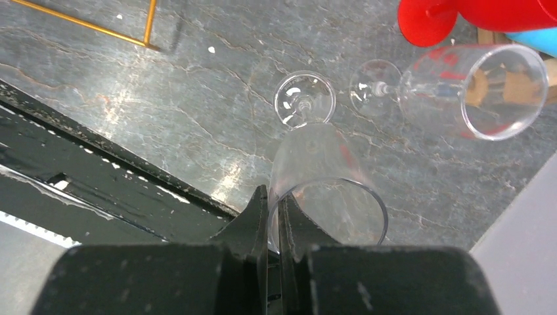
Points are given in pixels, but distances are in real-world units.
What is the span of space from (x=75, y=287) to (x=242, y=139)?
12.37 inches

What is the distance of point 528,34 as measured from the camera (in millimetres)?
301

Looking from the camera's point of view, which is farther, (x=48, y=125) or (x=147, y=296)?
(x=48, y=125)

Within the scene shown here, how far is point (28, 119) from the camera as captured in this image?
0.309 m

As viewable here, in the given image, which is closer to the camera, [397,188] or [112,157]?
[112,157]

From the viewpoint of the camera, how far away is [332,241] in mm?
77

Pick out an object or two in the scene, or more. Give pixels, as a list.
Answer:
- clear wine glass [315, 163]

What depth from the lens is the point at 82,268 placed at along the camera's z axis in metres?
0.032

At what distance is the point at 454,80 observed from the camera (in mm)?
179

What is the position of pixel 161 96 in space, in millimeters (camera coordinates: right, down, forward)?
(-130, -70, 318)

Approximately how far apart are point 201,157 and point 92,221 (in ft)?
0.505

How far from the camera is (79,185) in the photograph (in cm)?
33.0

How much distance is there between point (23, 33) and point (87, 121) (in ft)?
0.333

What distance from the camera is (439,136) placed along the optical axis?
37.3cm

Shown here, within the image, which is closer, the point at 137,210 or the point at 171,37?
the point at 171,37

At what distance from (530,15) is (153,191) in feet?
1.249

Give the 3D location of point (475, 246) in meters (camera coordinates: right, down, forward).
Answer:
(0.301, 0.134, 0.427)

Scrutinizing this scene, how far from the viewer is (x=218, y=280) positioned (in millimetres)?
31
